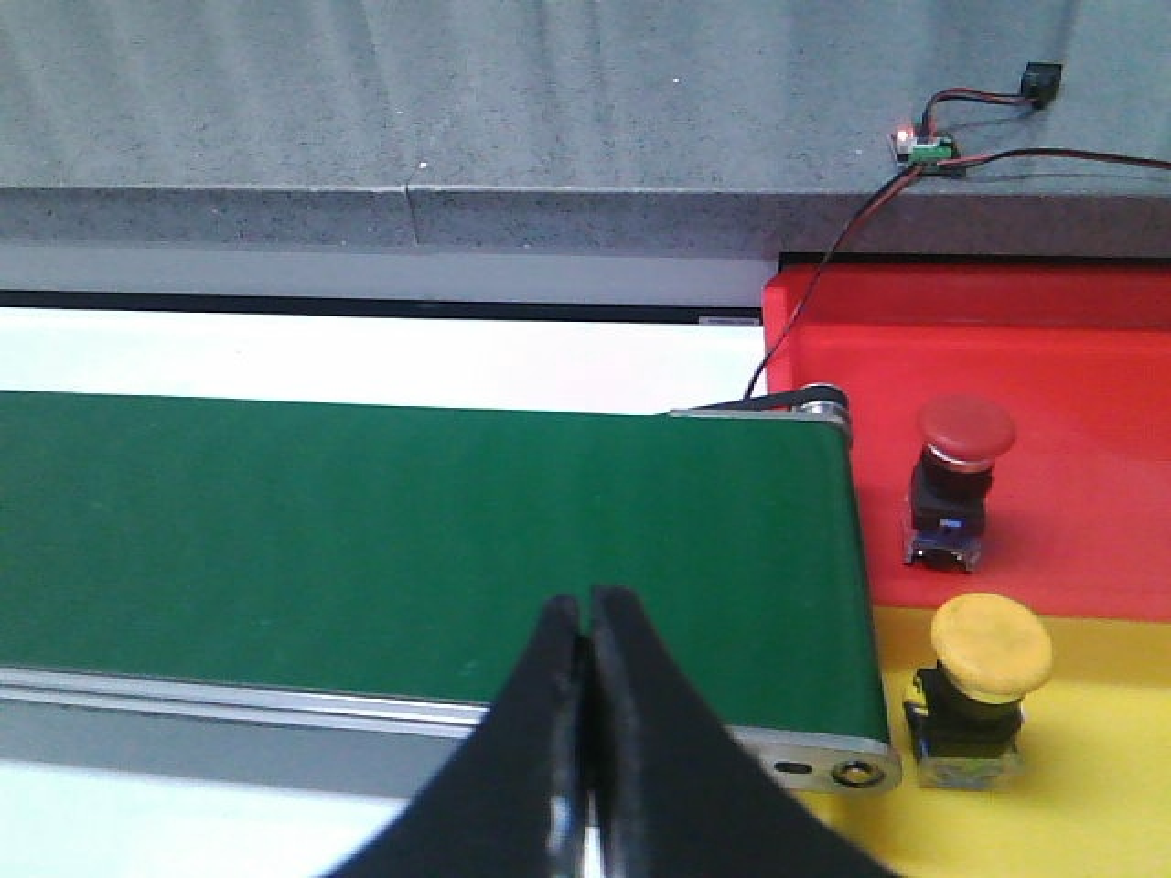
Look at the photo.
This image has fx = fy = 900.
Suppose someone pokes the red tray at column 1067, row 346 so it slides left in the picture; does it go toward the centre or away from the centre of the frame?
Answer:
toward the centre
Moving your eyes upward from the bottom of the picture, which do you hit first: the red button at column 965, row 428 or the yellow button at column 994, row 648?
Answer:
the yellow button
